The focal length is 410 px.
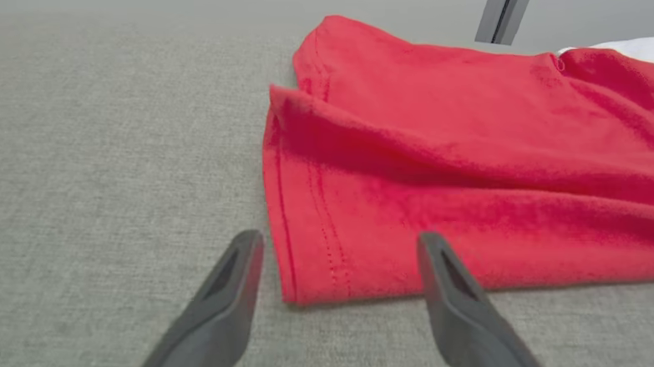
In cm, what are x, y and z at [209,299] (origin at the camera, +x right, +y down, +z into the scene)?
(-2.3, 2.3, 8.2)

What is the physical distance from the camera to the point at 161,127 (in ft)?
0.704

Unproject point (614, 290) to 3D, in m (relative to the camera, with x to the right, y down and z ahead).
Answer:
(0.112, 0.042, 0.149)

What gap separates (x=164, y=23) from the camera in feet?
1.109

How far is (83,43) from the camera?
30.0 centimetres

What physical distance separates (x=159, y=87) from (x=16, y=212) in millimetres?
109

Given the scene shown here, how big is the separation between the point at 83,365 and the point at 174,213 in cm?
6.4

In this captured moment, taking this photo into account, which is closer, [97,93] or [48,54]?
[97,93]

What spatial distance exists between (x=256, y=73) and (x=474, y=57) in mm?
158

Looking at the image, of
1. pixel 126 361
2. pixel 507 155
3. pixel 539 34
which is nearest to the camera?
pixel 126 361

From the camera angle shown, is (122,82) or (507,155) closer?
(507,155)

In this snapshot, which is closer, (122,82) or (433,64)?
(122,82)

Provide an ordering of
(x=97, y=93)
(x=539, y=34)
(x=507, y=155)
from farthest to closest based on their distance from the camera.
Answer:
(x=539, y=34) > (x=97, y=93) > (x=507, y=155)

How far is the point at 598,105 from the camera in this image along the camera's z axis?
0.261 meters

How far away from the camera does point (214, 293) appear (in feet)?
0.279

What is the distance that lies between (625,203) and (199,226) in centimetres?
17.3

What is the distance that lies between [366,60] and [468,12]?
45.6 centimetres

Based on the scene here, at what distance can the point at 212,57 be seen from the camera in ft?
0.951

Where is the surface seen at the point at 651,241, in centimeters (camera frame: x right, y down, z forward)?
(13.4, 2.4, 15.8)

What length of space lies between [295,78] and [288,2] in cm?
43.7

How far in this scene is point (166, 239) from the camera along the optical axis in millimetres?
158

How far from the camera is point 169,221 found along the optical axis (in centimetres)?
16.5

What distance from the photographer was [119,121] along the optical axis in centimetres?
21.8
